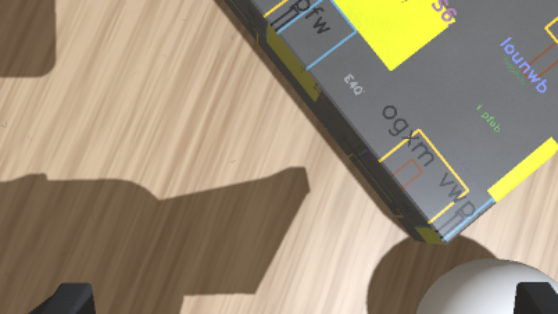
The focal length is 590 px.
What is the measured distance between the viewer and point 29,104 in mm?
228

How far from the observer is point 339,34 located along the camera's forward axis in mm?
196

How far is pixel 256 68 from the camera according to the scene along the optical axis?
23.3 centimetres

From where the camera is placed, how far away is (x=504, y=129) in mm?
196

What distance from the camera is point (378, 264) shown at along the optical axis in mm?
228

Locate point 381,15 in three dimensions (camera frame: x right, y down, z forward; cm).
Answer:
(3.4, -4.7, 19.8)

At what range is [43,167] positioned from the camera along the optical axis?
0.740 ft

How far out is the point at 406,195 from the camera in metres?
0.19

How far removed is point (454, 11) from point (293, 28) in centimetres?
5.5

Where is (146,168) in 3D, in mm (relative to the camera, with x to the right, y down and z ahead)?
(-51, 4, 227)

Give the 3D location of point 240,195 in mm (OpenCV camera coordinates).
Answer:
(-15, 15, 228)

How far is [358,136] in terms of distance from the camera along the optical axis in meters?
0.20

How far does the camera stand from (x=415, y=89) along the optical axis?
196 mm
